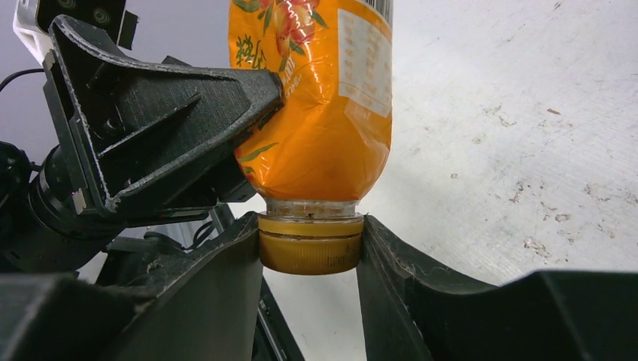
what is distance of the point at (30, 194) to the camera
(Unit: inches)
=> around 7.1 inches
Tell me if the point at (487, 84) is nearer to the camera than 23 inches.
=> yes
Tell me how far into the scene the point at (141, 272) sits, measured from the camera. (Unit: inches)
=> around 12.7 inches
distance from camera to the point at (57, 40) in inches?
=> around 5.6 inches
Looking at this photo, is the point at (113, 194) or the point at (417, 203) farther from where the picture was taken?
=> the point at (417, 203)
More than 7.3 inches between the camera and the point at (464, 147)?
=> yes
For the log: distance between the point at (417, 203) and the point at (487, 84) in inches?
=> around 6.4 inches
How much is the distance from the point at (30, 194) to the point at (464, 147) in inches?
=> around 14.2 inches
